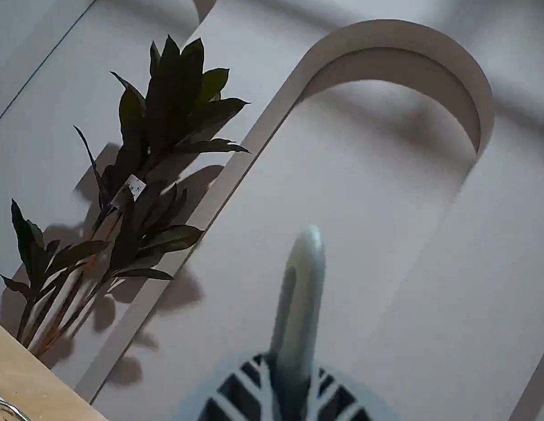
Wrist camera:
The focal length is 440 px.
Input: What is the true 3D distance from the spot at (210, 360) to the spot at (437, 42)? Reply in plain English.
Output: 1.59 metres
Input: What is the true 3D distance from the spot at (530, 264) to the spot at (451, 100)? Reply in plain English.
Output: 0.80 metres
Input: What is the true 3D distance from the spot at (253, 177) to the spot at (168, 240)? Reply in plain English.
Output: 0.49 metres
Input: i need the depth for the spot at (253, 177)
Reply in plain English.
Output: Its depth is about 1.88 metres.
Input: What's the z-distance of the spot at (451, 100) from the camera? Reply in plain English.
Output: The depth is 1.86 metres.
